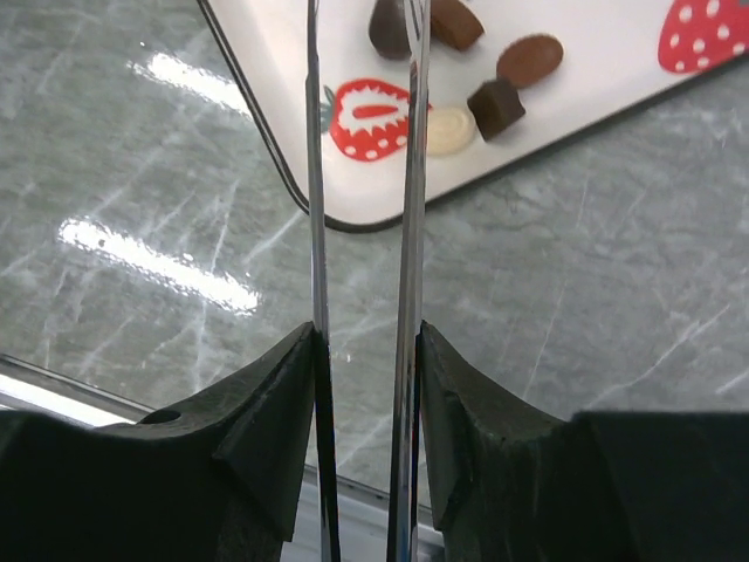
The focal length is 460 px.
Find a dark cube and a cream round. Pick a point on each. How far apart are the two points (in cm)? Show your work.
Dark cube: at (497, 108), depth ≈ 24.0 cm
Cream round: at (451, 131), depth ≈ 25.4 cm
Gap in the image plane ≈ 2.4 cm
Depth gap = 25.4 - 24.0 = 1.4 cm
Distance = sqrt(gap in the image plane^2 + depth gap^2) = sqrt(2.4^2 + 1.4^2) = 2.8 cm
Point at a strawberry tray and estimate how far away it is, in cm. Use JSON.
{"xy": [585, 28], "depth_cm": 26.4}
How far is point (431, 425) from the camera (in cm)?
10.4
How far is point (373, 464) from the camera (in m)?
0.290
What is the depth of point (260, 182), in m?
0.267
